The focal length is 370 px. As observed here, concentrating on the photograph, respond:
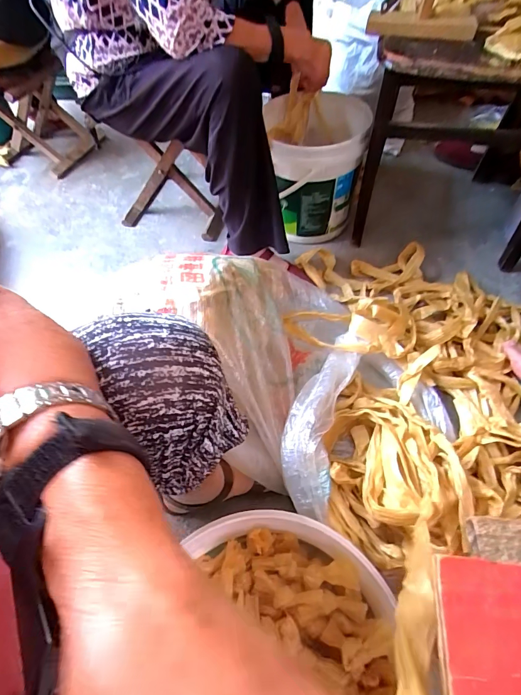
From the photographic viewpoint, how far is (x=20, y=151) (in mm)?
1277

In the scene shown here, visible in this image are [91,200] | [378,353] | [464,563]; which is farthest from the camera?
[91,200]

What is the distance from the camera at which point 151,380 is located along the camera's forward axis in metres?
0.23

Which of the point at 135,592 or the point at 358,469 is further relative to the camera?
the point at 358,469

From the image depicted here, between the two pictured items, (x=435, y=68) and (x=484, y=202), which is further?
(x=484, y=202)

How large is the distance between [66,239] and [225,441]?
946 mm

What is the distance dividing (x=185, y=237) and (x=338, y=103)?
0.52 m

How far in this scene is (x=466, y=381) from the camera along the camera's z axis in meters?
0.70

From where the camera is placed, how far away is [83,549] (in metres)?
0.11

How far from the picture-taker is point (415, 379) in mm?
693

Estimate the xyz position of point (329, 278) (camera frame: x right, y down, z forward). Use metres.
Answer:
(0.172, -0.171, 0.923)

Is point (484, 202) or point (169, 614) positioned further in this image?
point (484, 202)

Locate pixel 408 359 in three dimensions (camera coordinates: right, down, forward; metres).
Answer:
(0.288, 0.024, 0.723)

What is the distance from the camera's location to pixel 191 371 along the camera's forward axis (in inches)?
9.63

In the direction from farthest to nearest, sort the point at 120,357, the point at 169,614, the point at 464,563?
1. the point at 120,357
2. the point at 464,563
3. the point at 169,614

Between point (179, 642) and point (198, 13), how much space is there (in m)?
0.74

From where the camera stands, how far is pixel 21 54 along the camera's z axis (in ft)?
3.02

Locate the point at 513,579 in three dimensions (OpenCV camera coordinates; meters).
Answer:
(0.125, 0.114, 0.183)

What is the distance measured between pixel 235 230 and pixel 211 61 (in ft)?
1.00

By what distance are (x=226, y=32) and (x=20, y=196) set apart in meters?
0.91

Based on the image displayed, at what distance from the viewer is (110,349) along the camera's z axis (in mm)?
232

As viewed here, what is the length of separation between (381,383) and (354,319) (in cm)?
14.8

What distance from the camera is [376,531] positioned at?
554 mm
